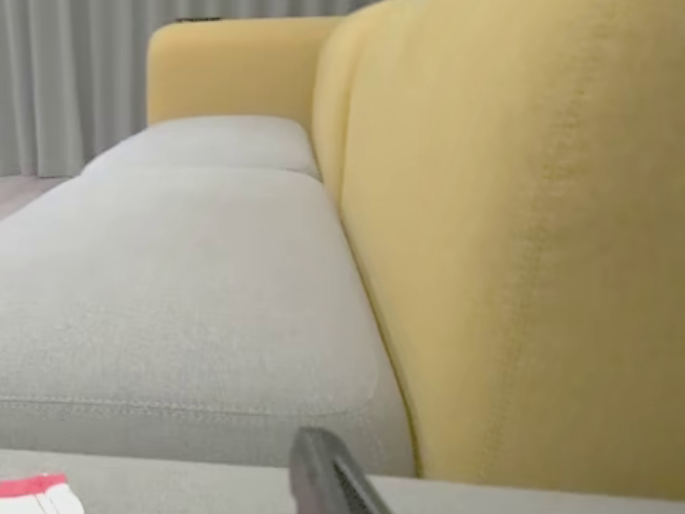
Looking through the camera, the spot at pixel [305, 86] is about 2.76 meters away.
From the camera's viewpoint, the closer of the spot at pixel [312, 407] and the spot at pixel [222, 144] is the spot at pixel [312, 407].
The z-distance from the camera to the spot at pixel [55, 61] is 3.56 meters.
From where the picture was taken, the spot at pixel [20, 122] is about 3.59 meters away.
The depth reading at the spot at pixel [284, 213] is 1.13 meters.
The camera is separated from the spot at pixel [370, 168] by 1.12 meters.
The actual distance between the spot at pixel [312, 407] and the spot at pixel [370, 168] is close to 0.60 meters.
